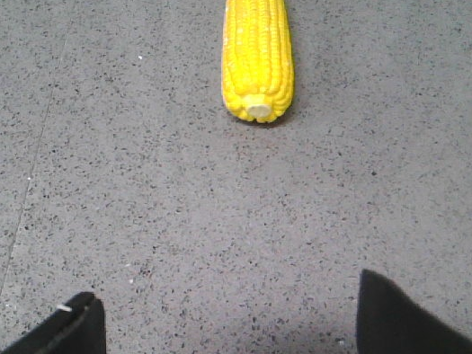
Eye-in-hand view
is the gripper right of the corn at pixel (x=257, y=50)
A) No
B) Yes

A) No

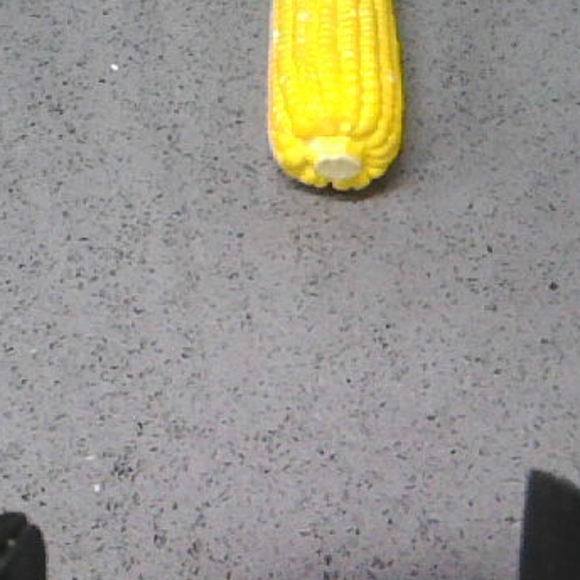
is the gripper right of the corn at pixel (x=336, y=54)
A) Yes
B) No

B) No

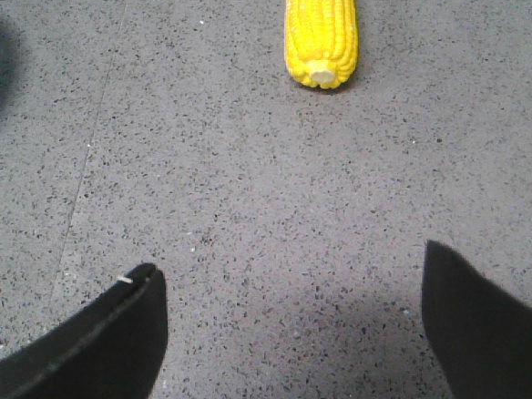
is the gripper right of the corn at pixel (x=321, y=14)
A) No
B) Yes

A) No

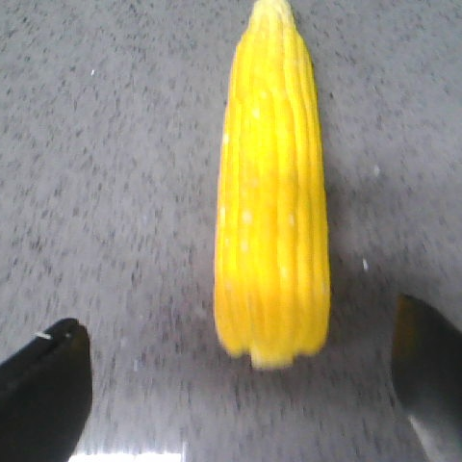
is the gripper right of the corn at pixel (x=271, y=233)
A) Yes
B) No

B) No

